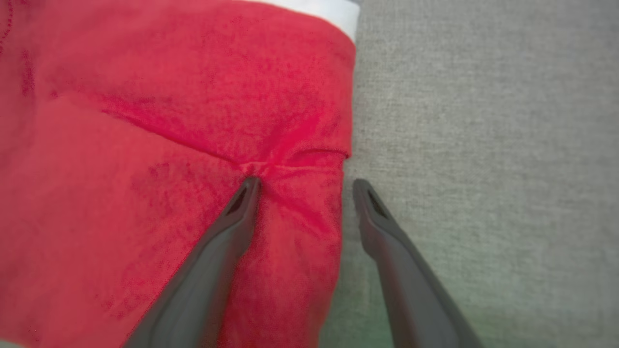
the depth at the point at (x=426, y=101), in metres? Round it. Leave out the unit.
0.12

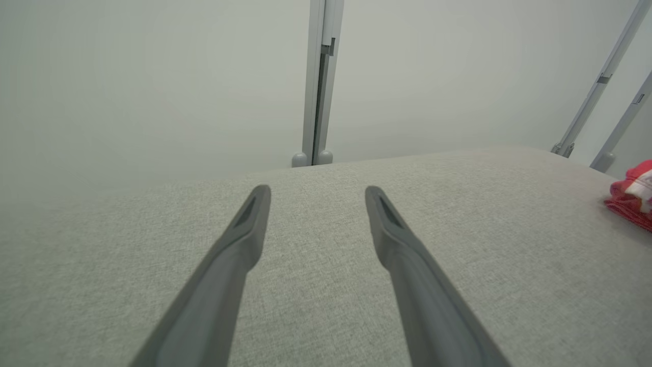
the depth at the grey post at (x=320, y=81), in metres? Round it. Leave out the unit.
0.57

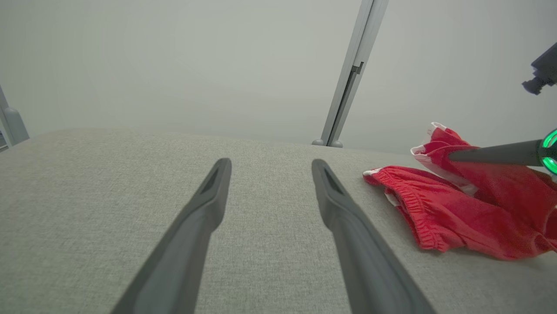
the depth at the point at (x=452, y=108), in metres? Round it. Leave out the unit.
0.71

